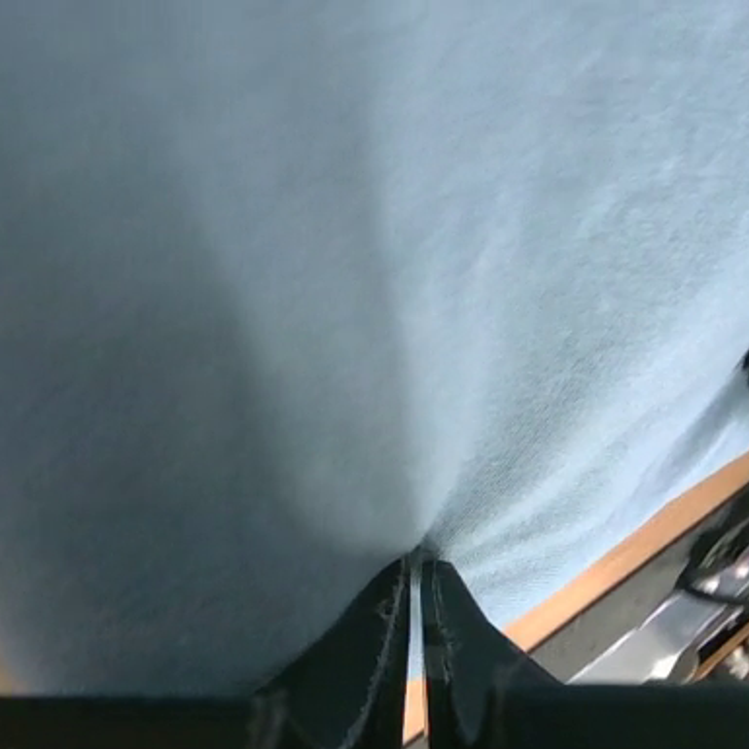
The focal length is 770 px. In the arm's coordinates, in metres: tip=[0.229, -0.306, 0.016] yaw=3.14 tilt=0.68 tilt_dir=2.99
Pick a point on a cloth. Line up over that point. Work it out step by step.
Cloth: pixel (213, 306)
Going straight down, the gripper lands at: (393, 539)
Gap right in the picture ~ -0.019 m
Gap up in the picture ~ 0.070 m
Picture right, in the arm's axes = (cos(yaw), sin(yaw)) = (cos(3.14), sin(3.14)) = (-1.000, 0.002)
Picture up, in the arm's axes = (-sin(yaw), cos(yaw)) = (-0.002, -1.000)
Move = gap right * picture right + gap up * picture up = -0.019 * (-1.000, 0.002) + 0.070 * (-0.002, -1.000) = (0.019, -0.070) m
Target = tip + move = (0.229, -0.306) + (0.019, -0.070) = (0.248, -0.376) m
Distance to move = sqrt(0.019**2 + (-0.070)**2) = 0.073 m
Lined up to begin with (within 0.02 m)? 0.073 >= 0.02, so no
